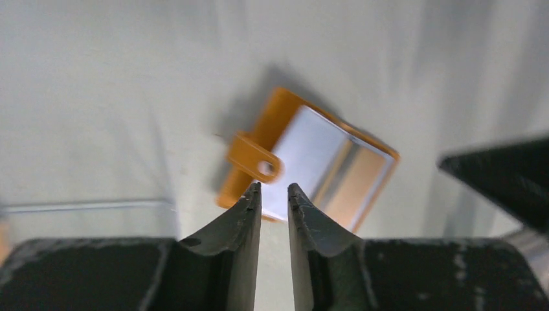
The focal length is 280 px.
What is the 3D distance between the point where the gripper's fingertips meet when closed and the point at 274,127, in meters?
0.08

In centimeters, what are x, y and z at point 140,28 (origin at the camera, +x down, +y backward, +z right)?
(-7.7, -16.8, -8.3)

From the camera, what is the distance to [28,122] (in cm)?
16.5

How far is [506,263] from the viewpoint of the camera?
3.2 centimetres

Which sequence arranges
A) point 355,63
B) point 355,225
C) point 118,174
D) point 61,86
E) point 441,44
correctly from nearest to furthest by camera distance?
point 61,86 → point 118,174 → point 355,63 → point 441,44 → point 355,225

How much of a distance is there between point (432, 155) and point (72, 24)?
32.6 cm

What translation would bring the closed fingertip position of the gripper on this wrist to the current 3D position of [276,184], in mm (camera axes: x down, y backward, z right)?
(5, -92, 1)

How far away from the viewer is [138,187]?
20.1 centimetres

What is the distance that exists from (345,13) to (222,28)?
0.09 meters

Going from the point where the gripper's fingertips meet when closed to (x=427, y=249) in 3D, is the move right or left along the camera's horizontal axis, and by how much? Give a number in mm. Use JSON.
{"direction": "right", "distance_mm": 20}

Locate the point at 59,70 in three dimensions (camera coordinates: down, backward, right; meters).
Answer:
(-0.050, -0.161, -0.127)

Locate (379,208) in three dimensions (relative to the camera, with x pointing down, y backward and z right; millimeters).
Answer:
(56, -299, 110)

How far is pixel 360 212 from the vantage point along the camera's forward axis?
0.29 meters

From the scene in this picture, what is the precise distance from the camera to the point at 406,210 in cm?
31.7

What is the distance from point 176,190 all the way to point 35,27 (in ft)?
0.42

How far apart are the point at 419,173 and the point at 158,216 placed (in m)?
0.26

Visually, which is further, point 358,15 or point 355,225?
point 355,225

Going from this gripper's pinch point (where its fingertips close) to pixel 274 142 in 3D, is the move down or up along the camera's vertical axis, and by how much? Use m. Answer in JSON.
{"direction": "up", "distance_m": 0.030}

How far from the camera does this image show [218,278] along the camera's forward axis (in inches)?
1.98

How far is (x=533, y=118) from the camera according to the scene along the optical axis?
33.8cm

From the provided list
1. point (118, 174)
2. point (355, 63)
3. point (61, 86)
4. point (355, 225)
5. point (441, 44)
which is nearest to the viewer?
point (61, 86)

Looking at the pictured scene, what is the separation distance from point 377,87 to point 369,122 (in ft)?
0.10

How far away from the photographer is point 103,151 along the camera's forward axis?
18.5 centimetres

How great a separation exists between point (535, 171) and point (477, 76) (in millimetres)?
141

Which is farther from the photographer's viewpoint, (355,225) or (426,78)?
(355,225)

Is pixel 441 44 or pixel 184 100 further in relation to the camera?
pixel 441 44

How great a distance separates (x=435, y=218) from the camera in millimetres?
342
